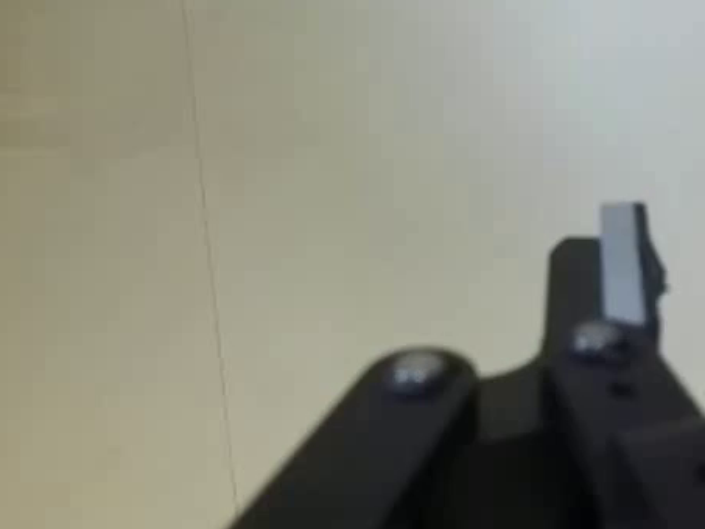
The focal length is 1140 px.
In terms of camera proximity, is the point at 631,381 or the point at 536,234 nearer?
the point at 631,381

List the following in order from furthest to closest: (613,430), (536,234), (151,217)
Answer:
(151,217) → (536,234) → (613,430)

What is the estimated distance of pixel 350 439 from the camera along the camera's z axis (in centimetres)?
11.1

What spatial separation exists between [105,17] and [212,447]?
1.903 ft

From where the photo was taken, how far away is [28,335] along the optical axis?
1.79 m

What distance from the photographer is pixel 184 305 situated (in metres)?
1.51

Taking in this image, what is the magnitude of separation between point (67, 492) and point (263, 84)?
2.276ft

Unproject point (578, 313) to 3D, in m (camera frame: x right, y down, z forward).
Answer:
(0.027, 0.006, 0.138)

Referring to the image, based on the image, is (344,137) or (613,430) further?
(344,137)

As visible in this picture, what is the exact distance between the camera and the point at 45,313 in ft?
5.73

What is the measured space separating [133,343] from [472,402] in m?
1.51

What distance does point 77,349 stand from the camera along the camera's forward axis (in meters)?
1.70

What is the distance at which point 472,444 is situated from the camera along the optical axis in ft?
0.38

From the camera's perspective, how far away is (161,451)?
5.151 feet

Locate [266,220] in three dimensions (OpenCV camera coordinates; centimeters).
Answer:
(-9.6, -5.4, 139.1)

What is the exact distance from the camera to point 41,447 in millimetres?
1785

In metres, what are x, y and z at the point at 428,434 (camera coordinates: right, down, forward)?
(0.007, 0.016, 0.110)

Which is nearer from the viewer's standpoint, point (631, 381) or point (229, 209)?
point (631, 381)

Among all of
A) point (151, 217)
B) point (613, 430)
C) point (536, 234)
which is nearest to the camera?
point (613, 430)

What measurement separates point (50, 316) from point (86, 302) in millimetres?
94

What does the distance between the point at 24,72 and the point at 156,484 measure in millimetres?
617

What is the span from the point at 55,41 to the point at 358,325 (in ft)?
2.23

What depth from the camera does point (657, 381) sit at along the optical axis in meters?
0.12
